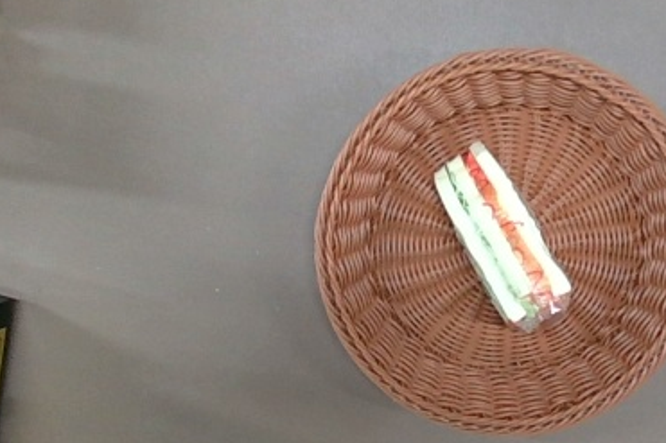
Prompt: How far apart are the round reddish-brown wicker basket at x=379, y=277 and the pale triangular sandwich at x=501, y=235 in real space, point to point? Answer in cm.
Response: 12.9 cm

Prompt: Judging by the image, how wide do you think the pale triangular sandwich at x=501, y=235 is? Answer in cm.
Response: 5.2 cm

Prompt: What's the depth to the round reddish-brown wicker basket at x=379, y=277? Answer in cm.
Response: 57.2 cm

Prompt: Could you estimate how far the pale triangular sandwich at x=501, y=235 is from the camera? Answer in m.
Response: 0.483 m

